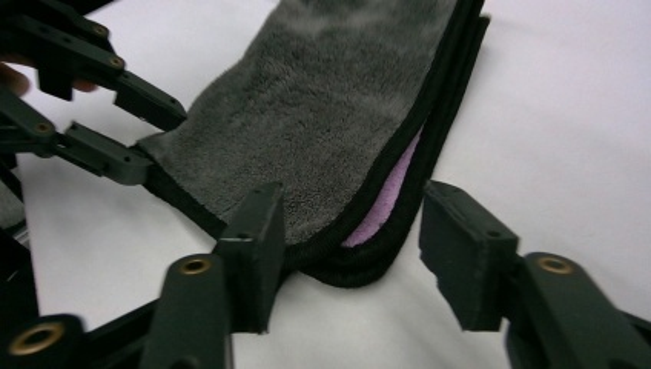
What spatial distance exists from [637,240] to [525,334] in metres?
0.110

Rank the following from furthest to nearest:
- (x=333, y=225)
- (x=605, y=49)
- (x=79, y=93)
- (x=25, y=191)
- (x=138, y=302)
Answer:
(x=79, y=93) > (x=25, y=191) > (x=605, y=49) > (x=138, y=302) > (x=333, y=225)

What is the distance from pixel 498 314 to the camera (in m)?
0.075

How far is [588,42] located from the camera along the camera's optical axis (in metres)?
0.201

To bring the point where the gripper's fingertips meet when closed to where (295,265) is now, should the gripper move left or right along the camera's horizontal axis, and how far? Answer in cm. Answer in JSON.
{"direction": "left", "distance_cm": 2.1}

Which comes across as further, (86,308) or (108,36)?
(108,36)

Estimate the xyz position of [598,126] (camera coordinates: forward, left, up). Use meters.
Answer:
(0.167, -0.137, 0.029)

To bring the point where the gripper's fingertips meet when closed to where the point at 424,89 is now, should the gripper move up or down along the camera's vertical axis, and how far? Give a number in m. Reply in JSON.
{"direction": "up", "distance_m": 0.056}

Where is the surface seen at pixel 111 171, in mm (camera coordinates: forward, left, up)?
(179, 115, 7)

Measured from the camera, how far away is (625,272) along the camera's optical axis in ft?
0.418

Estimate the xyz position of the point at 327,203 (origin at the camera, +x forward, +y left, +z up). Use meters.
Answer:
(0.148, -0.001, -0.009)

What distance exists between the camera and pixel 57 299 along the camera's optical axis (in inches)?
7.15

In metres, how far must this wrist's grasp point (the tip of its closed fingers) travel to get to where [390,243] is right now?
0.043

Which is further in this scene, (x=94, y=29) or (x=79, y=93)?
(x=79, y=93)

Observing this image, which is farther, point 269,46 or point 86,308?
point 269,46

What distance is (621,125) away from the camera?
0.538 ft

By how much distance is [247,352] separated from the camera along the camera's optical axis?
0.467 feet

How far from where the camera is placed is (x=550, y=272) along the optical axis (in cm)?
6.5

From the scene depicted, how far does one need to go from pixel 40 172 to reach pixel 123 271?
0.140 meters

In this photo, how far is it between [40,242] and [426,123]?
0.246 m

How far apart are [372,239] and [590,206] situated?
0.317ft

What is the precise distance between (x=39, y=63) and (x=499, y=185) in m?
0.257

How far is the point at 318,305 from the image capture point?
147mm

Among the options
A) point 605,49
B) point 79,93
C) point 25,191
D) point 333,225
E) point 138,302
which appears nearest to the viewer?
point 333,225

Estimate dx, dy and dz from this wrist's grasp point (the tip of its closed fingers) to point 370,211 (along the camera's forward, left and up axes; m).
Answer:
(0.037, -0.012, -0.006)

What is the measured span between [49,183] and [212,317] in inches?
10.39

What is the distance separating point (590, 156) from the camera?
158 mm
